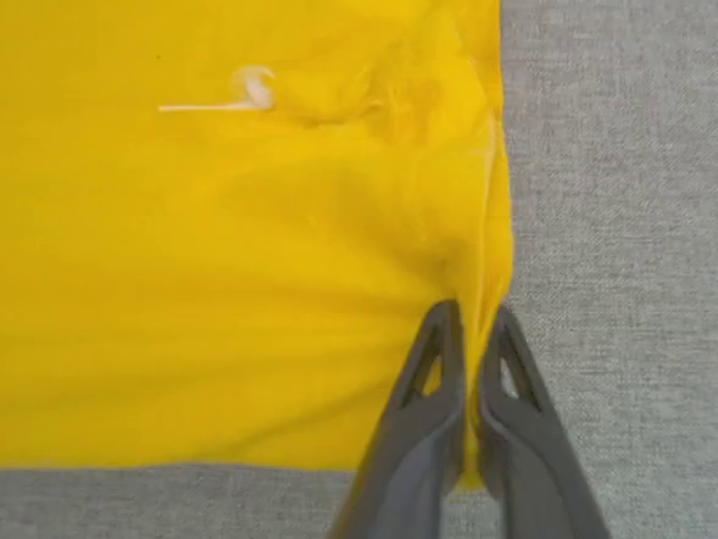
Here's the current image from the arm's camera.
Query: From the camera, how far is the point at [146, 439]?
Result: Roughly 0.150 m from the viewpoint.
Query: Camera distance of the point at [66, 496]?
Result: About 0.152 m from the camera.
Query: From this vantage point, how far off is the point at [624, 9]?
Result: It's roughly 0.157 m from the lens.
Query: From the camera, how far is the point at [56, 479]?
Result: About 0.153 m from the camera.
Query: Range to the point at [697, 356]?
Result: 0.136 m from the camera.
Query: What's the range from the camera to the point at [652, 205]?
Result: Depth: 0.144 m.
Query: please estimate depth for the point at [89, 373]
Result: Approximately 0.151 m.
